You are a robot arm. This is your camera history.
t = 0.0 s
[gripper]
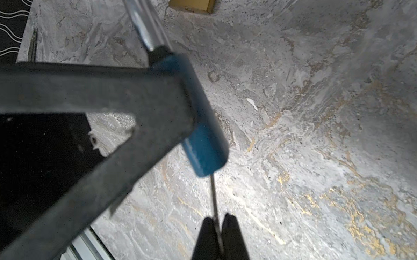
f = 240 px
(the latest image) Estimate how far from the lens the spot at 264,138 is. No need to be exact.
0.21 metres
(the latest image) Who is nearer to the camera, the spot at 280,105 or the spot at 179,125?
the spot at 179,125
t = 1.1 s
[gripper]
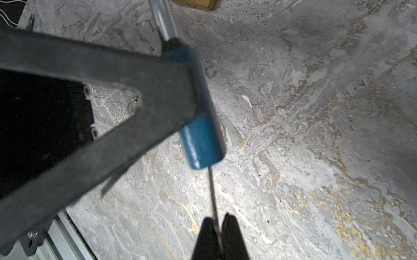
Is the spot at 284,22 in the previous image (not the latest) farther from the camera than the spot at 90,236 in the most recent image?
no
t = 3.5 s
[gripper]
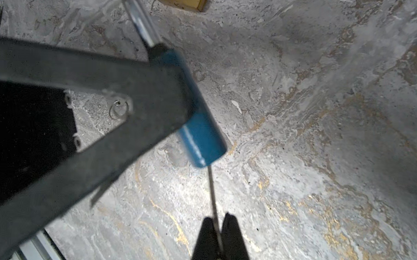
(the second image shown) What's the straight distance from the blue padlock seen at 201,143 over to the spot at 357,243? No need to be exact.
0.17 metres
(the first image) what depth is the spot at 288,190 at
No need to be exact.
0.20 metres
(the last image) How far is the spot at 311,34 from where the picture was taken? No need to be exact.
0.19 metres
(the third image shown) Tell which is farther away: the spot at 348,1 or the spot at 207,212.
the spot at 207,212
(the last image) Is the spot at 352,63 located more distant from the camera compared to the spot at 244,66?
no
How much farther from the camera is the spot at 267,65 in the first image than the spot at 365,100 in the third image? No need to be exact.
0.04 metres
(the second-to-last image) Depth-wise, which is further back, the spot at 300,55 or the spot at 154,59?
the spot at 300,55
